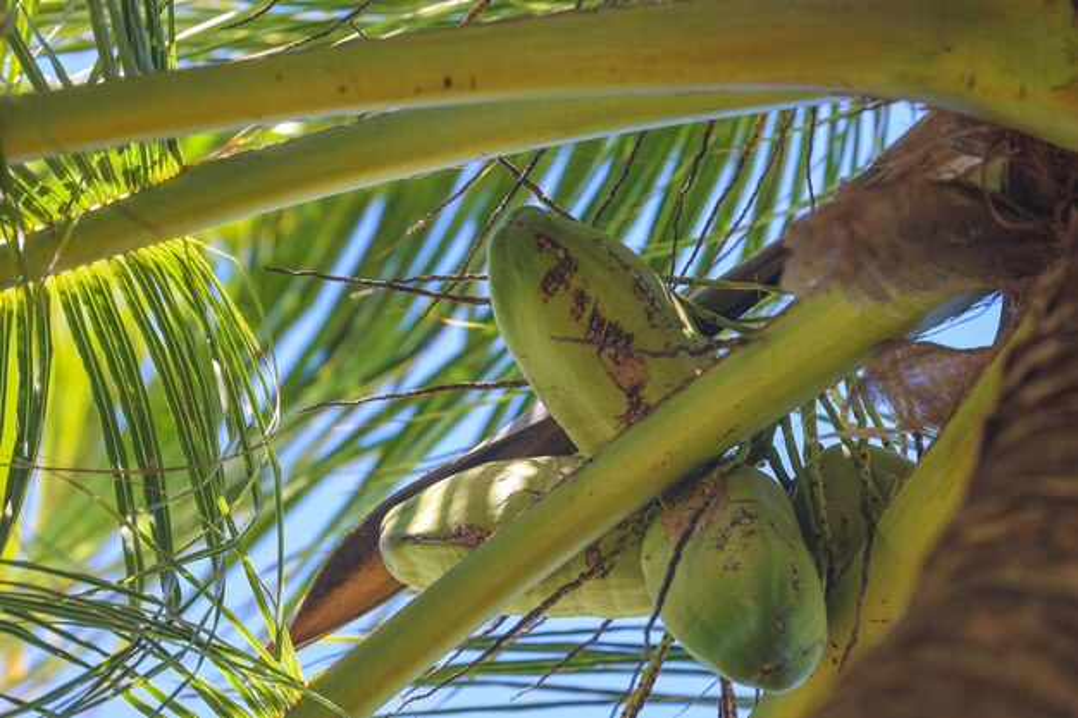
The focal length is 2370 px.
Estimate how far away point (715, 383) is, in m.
2.26
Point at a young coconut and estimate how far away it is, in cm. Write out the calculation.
Pixel: (737, 579)
Endpoints: (693, 481), (787, 689)
Size in pixels = √((787 − 693)² + (689 − 481)²) = 228 px
Physical size ≈ 22.0 cm
Distance from the camera = focal length × physical size / size in pixels = 2370 × 22.0 / 228 = 228.7 cm
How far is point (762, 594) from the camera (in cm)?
224.2
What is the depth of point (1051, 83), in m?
1.95
